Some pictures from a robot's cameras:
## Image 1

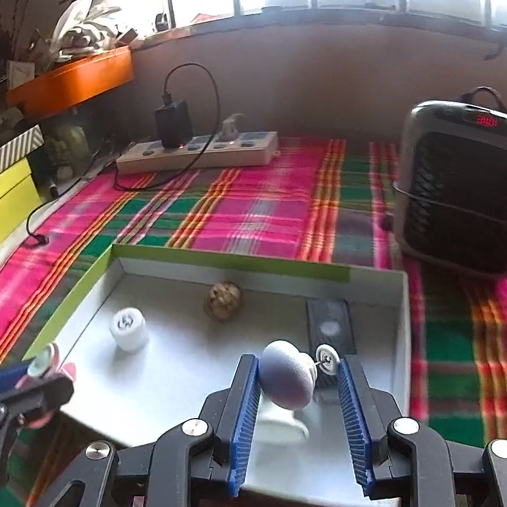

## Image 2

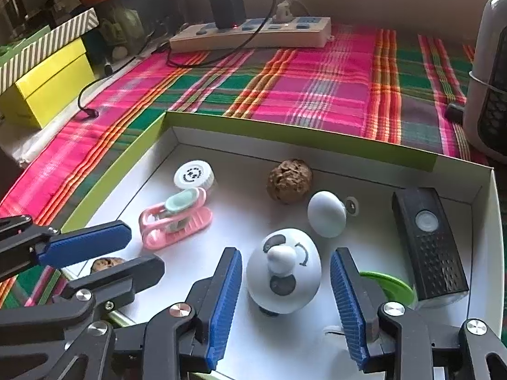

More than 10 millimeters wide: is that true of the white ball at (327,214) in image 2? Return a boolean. True
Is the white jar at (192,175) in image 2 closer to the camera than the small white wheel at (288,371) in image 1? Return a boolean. False
